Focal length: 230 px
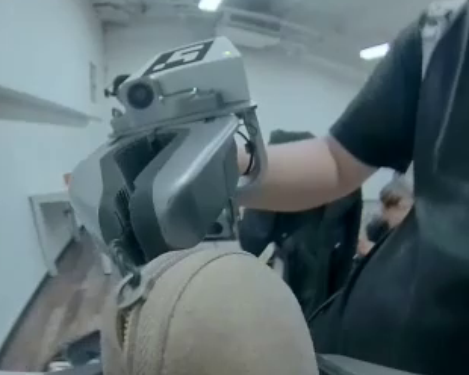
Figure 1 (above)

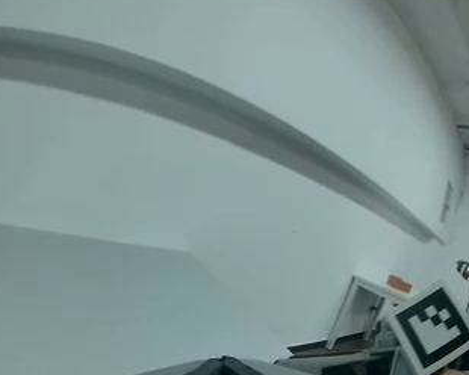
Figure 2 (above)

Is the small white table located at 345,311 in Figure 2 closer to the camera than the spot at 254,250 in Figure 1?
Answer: No
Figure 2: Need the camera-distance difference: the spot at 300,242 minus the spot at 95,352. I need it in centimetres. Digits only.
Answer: 119.4
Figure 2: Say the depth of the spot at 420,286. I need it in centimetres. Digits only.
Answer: 300.9
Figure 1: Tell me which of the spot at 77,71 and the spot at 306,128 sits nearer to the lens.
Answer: spot at 77,71
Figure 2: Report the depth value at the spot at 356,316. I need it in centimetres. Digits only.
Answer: 201.3
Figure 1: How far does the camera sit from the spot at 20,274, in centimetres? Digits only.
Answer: 113.7
